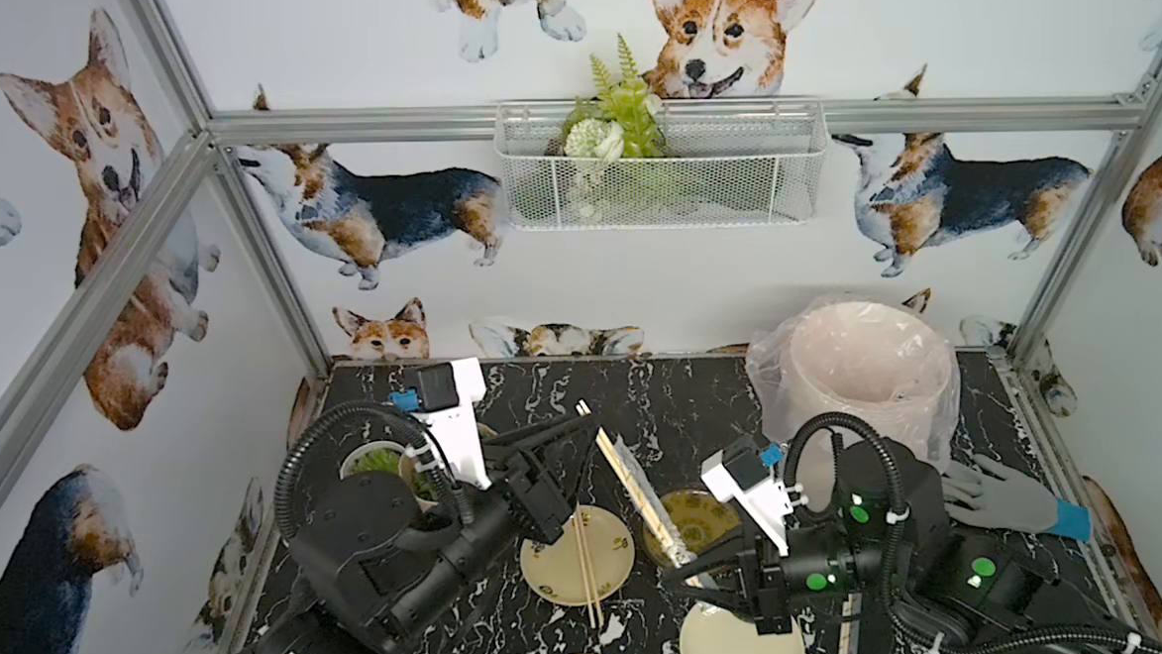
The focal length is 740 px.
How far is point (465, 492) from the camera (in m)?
0.518
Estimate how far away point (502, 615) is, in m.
0.955
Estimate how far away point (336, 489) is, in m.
0.436
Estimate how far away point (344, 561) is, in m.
0.405
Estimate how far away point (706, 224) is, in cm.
93.4
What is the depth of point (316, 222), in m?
1.077
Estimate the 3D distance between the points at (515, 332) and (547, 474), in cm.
76.6
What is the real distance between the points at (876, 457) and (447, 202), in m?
0.798
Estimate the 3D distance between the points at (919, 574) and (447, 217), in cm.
84.0
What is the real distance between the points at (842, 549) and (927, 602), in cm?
7.4
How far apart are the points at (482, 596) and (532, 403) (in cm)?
33.7
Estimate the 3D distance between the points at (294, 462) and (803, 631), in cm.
70.4
